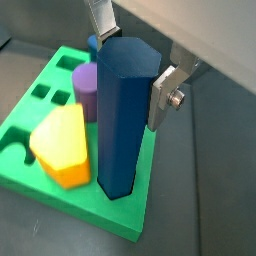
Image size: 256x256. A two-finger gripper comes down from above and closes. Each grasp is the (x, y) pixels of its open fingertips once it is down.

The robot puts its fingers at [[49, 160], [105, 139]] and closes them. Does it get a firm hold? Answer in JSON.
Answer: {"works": false, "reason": "finger_hits_object"}

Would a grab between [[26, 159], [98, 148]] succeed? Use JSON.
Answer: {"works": true}

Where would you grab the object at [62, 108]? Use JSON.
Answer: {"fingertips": [[29, 172], [96, 135]]}

